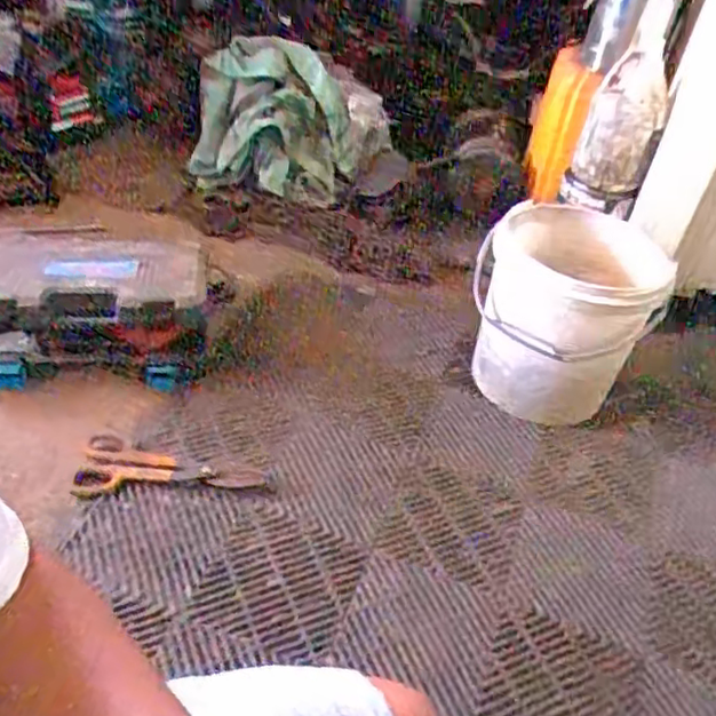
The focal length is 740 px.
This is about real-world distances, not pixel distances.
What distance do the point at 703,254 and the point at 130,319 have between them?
1.156 meters

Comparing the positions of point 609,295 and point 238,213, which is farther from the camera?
point 238,213

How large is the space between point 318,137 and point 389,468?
77.8cm

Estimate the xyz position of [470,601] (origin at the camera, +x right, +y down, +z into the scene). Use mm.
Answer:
(161, 347, 1052)

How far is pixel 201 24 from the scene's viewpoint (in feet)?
5.251

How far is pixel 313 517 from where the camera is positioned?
1115mm

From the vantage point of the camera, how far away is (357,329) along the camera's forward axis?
150.4 cm

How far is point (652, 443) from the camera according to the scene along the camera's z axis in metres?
1.240

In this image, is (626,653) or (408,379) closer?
(626,653)

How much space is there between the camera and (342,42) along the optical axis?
5.870 feet

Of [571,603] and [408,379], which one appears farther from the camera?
[408,379]

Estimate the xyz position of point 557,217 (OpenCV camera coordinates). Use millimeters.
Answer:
(362, -254, 1337)

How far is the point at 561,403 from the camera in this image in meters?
1.279

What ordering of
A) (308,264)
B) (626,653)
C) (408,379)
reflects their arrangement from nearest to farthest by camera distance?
(626,653)
(408,379)
(308,264)

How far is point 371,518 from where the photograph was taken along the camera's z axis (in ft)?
3.709

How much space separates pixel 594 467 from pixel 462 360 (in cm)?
32.0

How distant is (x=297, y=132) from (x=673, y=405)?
944 millimetres

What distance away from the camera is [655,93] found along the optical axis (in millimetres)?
1431

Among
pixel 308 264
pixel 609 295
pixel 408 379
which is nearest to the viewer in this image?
pixel 609 295

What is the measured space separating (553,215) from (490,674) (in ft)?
2.592

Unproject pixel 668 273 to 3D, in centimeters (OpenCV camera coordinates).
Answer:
(52.6, -14.3, 124.9)

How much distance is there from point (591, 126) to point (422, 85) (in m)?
0.479

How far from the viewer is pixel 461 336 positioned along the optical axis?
1.481 m
